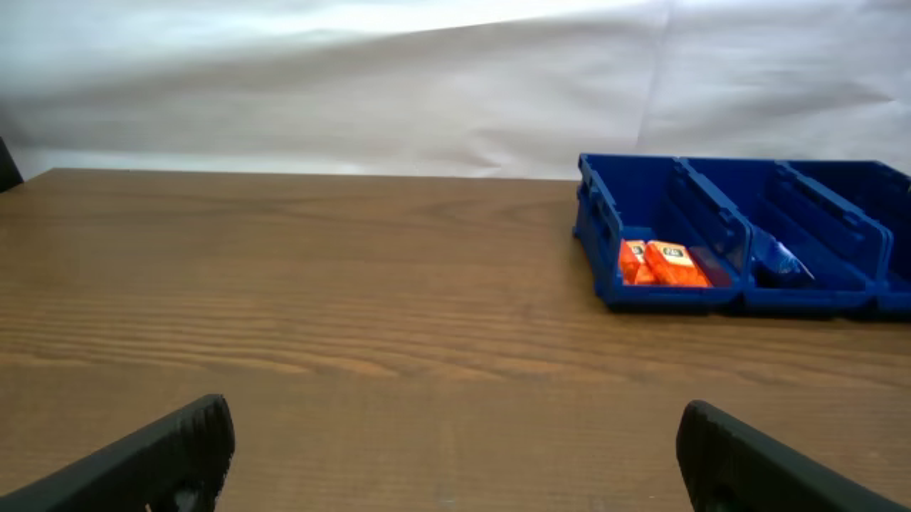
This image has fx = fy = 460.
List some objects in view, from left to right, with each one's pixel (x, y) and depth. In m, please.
- blue plastic bin: [619, 196]; 0.479 m
- orange snack packet: [634, 268]; 0.384 m
- orange snack packet: [671, 263]; 0.380 m
- dark blue packet: [773, 265]; 0.388 m
- blue plastic bin: [844, 251]; 0.366 m
- blue plastic bin: [881, 191]; 0.429 m

